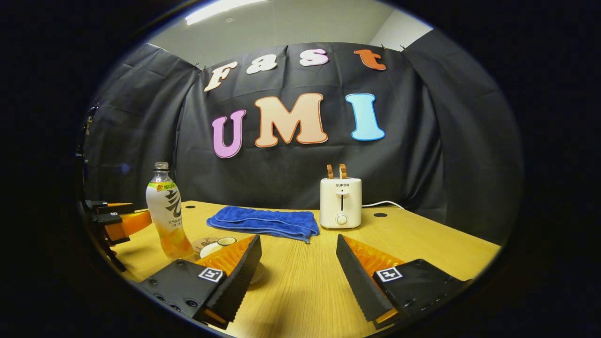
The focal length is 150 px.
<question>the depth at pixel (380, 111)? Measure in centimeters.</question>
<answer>Roughly 66.7 cm from the viewpoint.</answer>
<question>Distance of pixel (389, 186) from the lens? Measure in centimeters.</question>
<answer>Pixel (389, 186) sits about 63.2 cm away.</answer>
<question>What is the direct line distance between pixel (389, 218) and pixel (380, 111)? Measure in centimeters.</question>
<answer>Around 61.1 cm.</answer>
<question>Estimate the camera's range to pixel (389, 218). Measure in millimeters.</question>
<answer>The depth is 453 mm.</answer>
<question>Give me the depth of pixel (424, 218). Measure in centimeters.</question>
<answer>About 39.2 cm.</answer>
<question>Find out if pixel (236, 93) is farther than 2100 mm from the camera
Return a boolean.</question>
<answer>false</answer>
